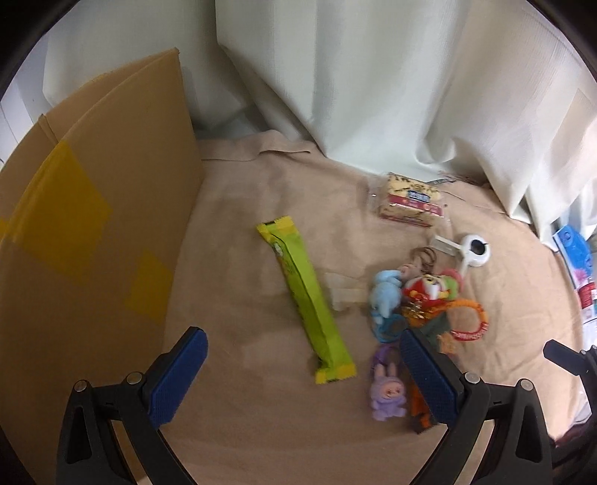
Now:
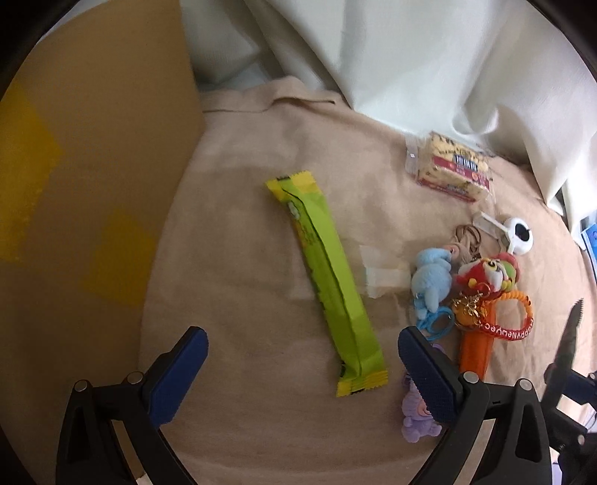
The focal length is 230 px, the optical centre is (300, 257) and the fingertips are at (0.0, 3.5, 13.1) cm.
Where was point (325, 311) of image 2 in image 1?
[303, 320]
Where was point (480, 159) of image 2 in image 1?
[433, 190]
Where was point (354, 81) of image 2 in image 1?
[325, 132]
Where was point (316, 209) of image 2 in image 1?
[294, 246]
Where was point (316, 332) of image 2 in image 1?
[297, 336]
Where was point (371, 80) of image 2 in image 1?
[340, 129]
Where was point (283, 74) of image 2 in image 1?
[267, 126]
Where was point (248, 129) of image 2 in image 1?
[240, 177]
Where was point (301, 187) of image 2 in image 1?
[283, 229]
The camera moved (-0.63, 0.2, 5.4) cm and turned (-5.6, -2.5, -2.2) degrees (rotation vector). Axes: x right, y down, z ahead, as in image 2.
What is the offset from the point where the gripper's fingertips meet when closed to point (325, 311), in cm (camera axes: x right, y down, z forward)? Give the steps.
In image 1: (303, 320)
Lens distortion: small
Corrected for the turn = (303, 320) rotated by (5.6, 2.5, 2.2) degrees = (311, 297)
Disparity in x = 311 - 325 = -14 px
Pixels from centre = 311 - 300 = 11 px
Depth = (focal length * move right - pixels from centre * move ahead) / disparity = (230 * (-0.63) - 11 * 5.4) / (-14) = (-144.9 - 59.4) / (-14) = -204.3 / (-14) = 14.6 cm
Right of the camera = (x - centre x) * depth / focal length = (325 - 300) * 14.6 / 230 = 1.6 cm
Down from the camera = (y - centre y) * depth / focal length = (311 - 257) * 14.6 / 230 = 3.4 cm
Offset = (right, down, depth) - fingertips = (1.6, 3.4, 14.6) - (0.0, 3.5, 13.1) = (1.6, -0.1, 1.5) cm
Would the fingertips close on that exact spot? maybe
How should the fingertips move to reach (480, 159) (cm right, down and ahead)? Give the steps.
In image 1: (433, 190)
Lens distortion: too large to triangulate
Estimated depth: about 15.4 cm
Right of the camera: about 17.2 cm
Down from the camera: about -9.4 cm
Offset = (right, down, depth) - fingertips = (17.2, -9.4, 15.4) - (0.0, 3.5, 13.1) = (17.2, -12.9, 2.3) cm
Would the fingertips close on that exact spot? no
